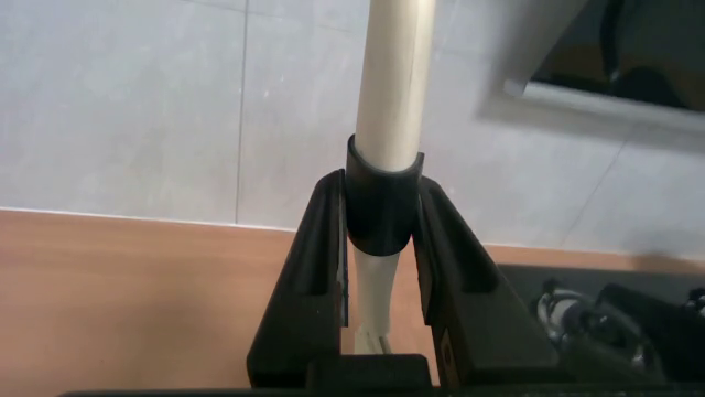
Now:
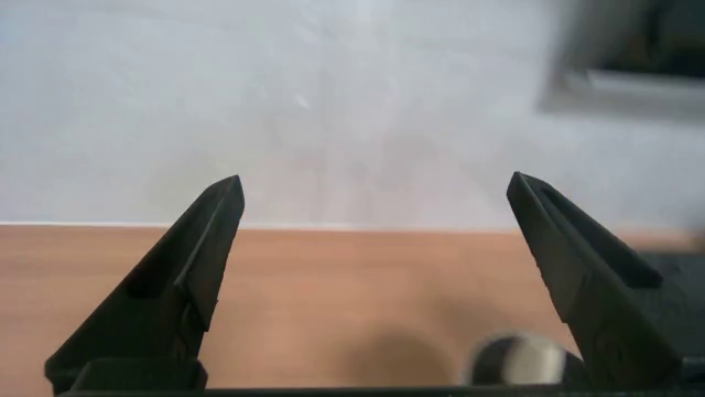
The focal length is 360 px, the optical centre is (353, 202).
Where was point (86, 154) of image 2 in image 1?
out of view
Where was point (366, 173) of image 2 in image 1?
[287, 170]
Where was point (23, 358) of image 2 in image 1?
out of view
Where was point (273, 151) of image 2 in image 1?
[180, 136]
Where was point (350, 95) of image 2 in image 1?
[266, 81]
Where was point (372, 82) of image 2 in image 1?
[291, 69]
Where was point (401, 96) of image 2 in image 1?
[324, 88]
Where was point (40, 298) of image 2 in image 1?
out of view
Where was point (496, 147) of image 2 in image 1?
[431, 153]
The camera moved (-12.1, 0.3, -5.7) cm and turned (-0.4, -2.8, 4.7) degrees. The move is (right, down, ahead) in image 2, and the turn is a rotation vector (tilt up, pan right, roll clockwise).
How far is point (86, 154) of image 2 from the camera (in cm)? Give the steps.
Same point in image 1: out of view, so can't triangulate
Estimated depth ≈ 61.2 cm
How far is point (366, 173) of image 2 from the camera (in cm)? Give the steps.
Same point in image 1: (287, 170)
Lens distortion: small
Corrected for the turn = (287, 170) rotated by (0.4, 2.8, -4.7) degrees = (303, 172)
Parallax in x = 303 − 366 = -63 px
Pixels from centre = 303 − 353 = -50 px
Depth = (focal length × move right − pixels from centre × move ahead) / parallax = (360 × (-12.1) − (-50) × (-5.7)) / (-63) = (-4356 − 285) / (-63) = -4641 / (-63) = 73.7 cm
